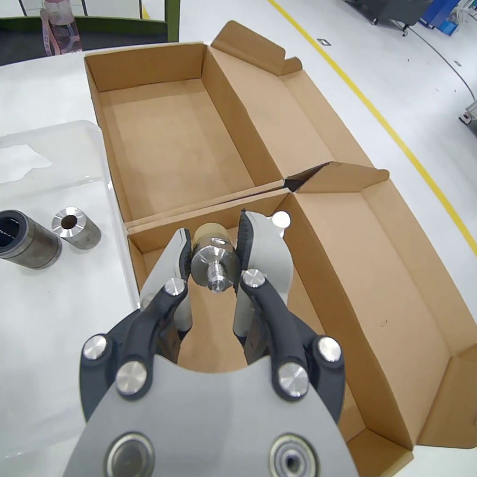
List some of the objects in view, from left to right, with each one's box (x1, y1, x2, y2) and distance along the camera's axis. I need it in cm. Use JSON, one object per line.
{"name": "pink water bottle", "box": [41, 0, 82, 56], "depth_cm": 62.9}
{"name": "small metal cylinder", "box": [51, 206, 101, 250], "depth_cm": 25.6}
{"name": "open cardboard box", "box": [85, 22, 333, 227], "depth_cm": 38.3}

